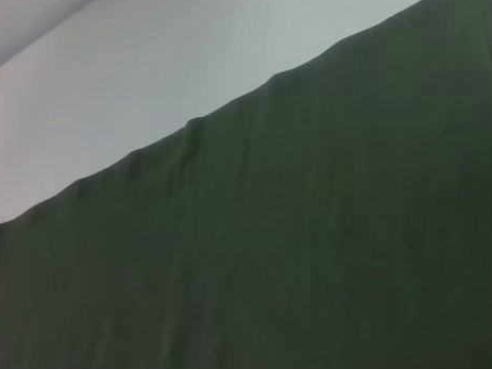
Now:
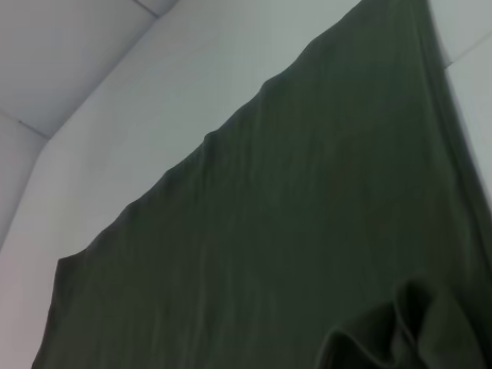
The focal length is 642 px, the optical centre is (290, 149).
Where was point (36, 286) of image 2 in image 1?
out of view
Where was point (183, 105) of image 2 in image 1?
[159, 78]
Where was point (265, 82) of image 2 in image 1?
[272, 76]
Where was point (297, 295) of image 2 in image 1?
[308, 350]
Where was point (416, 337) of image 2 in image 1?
out of view
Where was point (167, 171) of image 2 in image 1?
[133, 152]
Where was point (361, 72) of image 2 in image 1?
[408, 91]
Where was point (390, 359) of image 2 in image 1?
out of view
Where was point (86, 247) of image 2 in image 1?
[14, 218]
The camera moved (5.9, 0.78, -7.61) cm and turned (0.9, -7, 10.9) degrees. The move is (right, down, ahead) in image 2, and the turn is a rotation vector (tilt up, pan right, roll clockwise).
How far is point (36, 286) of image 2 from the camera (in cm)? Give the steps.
Same point in image 1: out of view, so can't triangulate
Depth: about 79.5 cm
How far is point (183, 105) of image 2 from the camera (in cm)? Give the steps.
Same point in image 1: (159, 78)
Lens distortion: small
Corrected for the turn = (159, 78) rotated by (-0.9, 7, -10.9) degrees = (229, 108)
Disparity in x = 229 - 183 = 46 px
Pixels from centre = 229 - 290 = -61 px
Depth = (focal length * move right - pixels from centre * move ahead) / disparity = (642 * 5.9 - (-61) * (-7.61)) / 46 = (3787.8 - 464.21) / 46 = 3323.59 / 46 = 72.3 cm
